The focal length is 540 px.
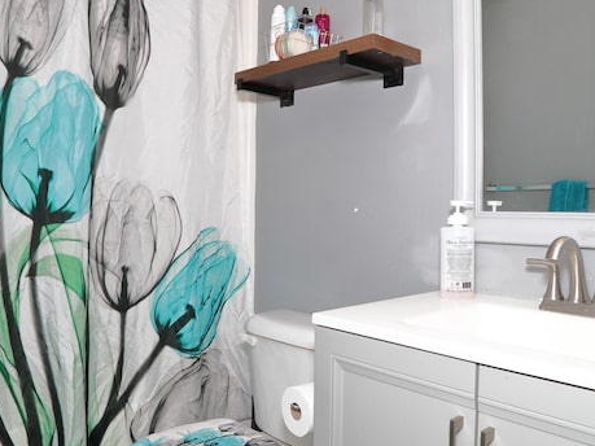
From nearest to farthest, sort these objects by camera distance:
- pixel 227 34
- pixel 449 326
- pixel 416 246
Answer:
pixel 449 326, pixel 416 246, pixel 227 34

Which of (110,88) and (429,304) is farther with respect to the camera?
(110,88)

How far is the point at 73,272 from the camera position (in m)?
1.55

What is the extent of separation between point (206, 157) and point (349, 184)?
0.51 m

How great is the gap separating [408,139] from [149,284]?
0.91m

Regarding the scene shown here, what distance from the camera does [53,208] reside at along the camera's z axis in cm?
151

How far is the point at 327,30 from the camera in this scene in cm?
159

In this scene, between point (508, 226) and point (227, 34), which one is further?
point (227, 34)

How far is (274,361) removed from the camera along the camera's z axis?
1577 mm

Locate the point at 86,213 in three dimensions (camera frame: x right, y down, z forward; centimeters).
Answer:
(-61, -3, 156)

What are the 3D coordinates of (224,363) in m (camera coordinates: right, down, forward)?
(-0.25, 0.49, 1.89)

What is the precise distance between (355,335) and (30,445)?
3.48 ft

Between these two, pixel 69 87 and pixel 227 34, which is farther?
pixel 227 34

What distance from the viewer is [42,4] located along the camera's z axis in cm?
149

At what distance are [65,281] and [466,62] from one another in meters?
1.23

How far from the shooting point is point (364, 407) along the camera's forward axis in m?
1.00

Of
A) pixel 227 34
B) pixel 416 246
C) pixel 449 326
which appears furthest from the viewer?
pixel 227 34

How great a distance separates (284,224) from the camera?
1.83 metres

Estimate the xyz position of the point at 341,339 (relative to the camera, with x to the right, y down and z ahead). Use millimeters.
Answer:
(85, 224, 1048)

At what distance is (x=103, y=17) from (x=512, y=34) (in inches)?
44.9

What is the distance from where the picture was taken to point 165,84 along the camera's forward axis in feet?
5.60

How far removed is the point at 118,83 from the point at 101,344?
0.79 m

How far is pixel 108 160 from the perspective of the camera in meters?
1.61
